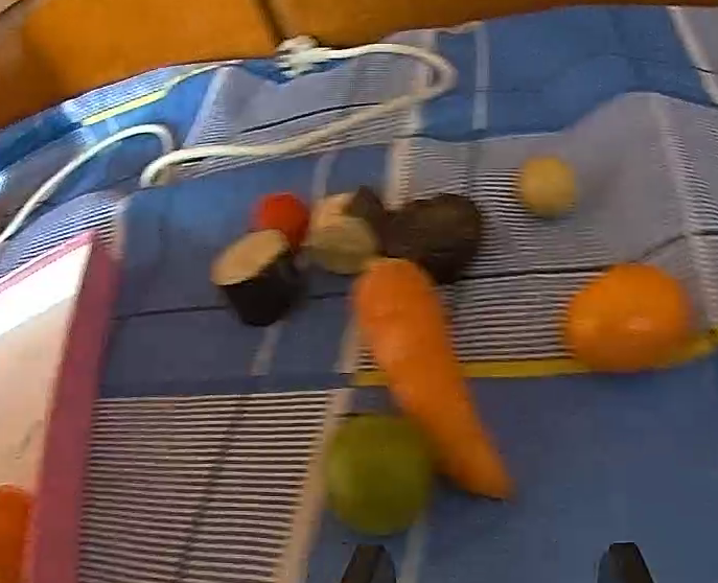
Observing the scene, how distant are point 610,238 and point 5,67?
577mm

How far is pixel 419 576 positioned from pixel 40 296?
0.926 ft

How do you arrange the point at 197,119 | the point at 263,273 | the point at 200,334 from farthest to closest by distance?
the point at 197,119 > the point at 200,334 > the point at 263,273

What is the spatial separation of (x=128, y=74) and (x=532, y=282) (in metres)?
0.445

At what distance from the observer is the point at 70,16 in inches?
19.43

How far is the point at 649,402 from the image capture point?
174 mm

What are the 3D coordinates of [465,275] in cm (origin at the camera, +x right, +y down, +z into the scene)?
(4.1, -0.6, 24.8)

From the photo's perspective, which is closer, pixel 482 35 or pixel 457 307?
pixel 457 307

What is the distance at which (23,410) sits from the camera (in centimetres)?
28.6

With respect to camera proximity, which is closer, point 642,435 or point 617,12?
point 642,435

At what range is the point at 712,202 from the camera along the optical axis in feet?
0.713

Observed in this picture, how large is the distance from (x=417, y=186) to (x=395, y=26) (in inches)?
8.78

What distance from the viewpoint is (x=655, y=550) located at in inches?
5.55

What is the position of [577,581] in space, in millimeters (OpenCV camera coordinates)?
(54, 73, 144)

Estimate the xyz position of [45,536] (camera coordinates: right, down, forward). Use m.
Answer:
(-0.111, 0.077, 0.190)

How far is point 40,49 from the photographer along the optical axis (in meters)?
0.519

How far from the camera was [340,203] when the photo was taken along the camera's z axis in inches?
10.47

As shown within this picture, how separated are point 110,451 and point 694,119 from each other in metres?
0.292

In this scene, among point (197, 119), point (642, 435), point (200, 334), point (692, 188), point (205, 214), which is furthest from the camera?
point (197, 119)

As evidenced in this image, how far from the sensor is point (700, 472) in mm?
151

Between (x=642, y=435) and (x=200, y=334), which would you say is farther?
(x=200, y=334)

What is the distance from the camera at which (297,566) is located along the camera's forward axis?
0.178m

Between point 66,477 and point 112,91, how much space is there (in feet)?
1.316
